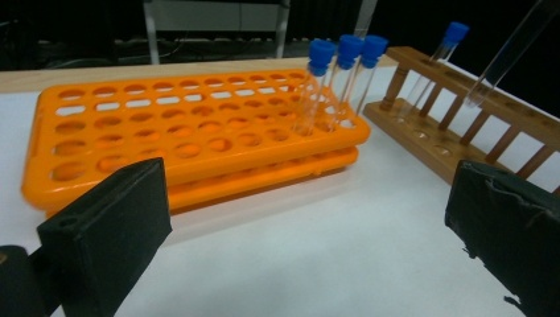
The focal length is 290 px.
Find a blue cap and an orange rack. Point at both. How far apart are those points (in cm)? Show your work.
Blue cap: pixel (375, 42), depth ~ 20.2 cm
Orange rack: pixel (210, 122), depth ~ 22.1 cm
Gap across the image ~ 13.3 cm
Depth gap = 22.1 - 20.2 = 1.9 cm
Total distance = sqrt(gap across the image**2 + depth gap**2) = sqrt(13.3**2 + 1.9**2) = 13.4 cm
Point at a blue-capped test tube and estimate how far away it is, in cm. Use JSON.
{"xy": [457, 29], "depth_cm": 25.7}
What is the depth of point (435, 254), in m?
0.216
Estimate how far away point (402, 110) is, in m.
0.335
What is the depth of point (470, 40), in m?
1.070
